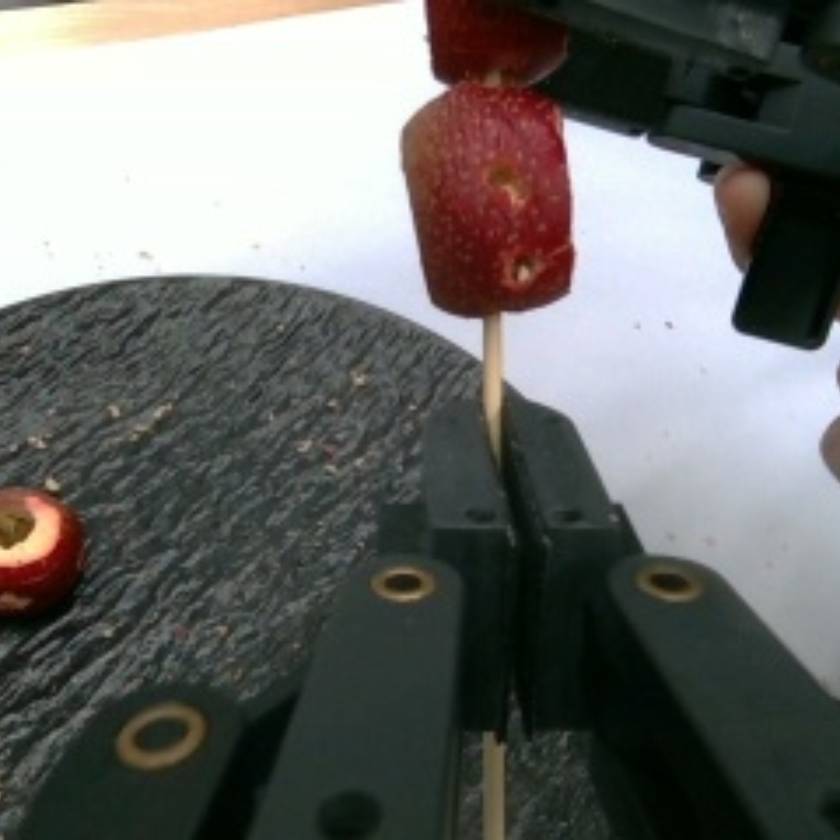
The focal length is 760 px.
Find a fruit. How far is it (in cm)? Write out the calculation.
Pixel: (8, 558)
Edges: (8, 488), (8, 614)
Span in pixels = 614 - 488 = 126 px
True span ≈ 2.8 cm
Depth = focal length · true span / span in pixels = 760 · 2.8 / 126 = 16.9 cm
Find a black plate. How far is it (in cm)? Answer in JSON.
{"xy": [215, 400], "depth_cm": 22.4}
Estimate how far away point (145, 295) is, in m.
0.236
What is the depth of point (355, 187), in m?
0.341
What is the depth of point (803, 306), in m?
0.145
